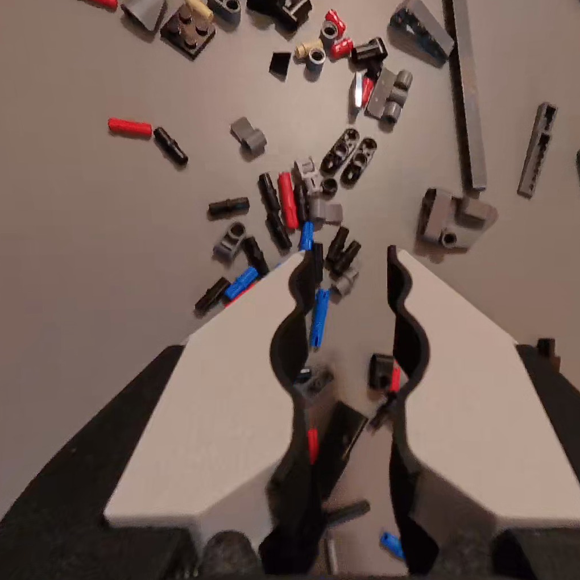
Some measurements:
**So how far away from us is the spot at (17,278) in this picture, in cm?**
18.5 centimeters

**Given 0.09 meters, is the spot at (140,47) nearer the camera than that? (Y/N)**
N

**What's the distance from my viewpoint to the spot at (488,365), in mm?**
84 millimeters

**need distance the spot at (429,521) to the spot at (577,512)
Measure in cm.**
2.2 centimeters

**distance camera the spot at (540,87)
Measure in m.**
0.220 meters

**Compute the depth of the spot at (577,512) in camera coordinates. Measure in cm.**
5.8 centimeters

